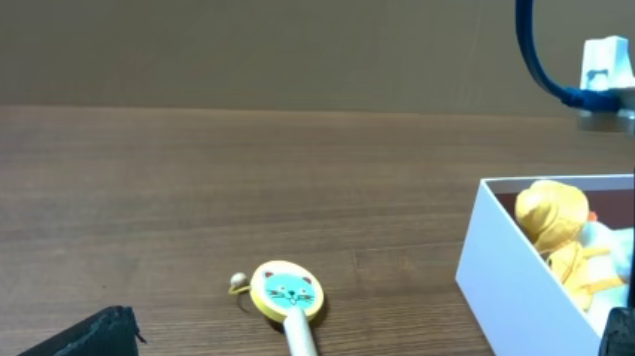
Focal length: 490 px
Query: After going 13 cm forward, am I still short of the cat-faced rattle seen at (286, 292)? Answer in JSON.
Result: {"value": true}
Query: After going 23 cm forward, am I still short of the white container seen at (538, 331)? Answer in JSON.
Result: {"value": false}
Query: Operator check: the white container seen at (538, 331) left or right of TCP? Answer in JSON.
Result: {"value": "right"}
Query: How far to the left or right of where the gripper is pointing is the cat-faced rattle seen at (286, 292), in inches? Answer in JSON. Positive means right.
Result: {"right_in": -2.2}
